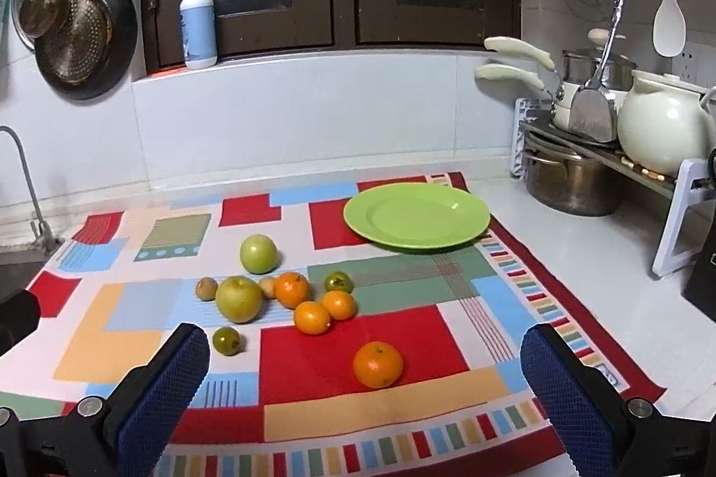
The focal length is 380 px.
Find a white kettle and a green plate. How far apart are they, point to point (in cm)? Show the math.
White kettle: pixel (665, 123), depth ≈ 35.7 cm
Green plate: pixel (395, 215), depth ≈ 58.8 cm
Difference in the image plane ≈ 35.1 cm
Depth difference = 58.8 - 35.7 = 23.1 cm
Total distance = sqrt(difference in the image plane^2 + depth difference^2) = sqrt(35.1^2 + 23.1^2) = 42.0 cm
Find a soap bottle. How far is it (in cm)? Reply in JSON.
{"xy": [197, 18], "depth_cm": 53.1}
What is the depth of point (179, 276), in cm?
45.3
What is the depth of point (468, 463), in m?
0.225
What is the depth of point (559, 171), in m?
0.573
